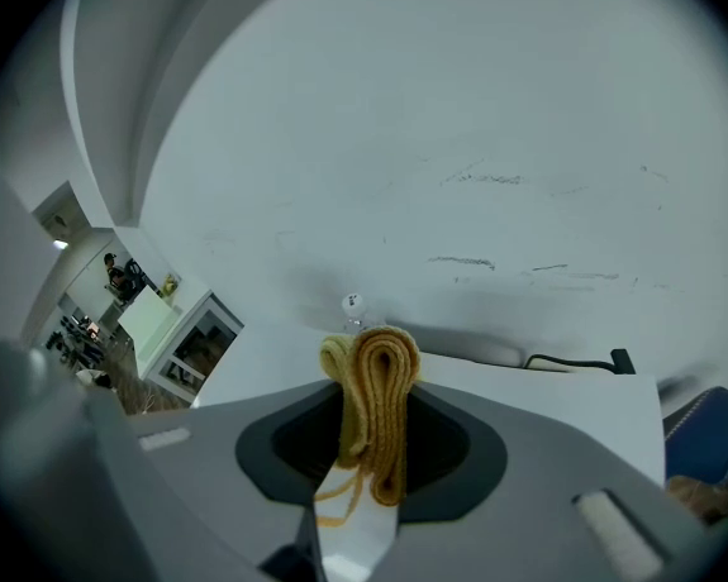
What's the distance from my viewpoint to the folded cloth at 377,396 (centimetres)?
about 8.7 cm
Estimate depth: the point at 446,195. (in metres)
about 0.171 m
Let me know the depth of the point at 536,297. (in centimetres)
about 19.5 cm
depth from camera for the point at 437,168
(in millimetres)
about 157 mm
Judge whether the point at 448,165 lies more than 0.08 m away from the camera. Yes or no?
yes
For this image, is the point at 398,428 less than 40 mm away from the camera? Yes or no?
no
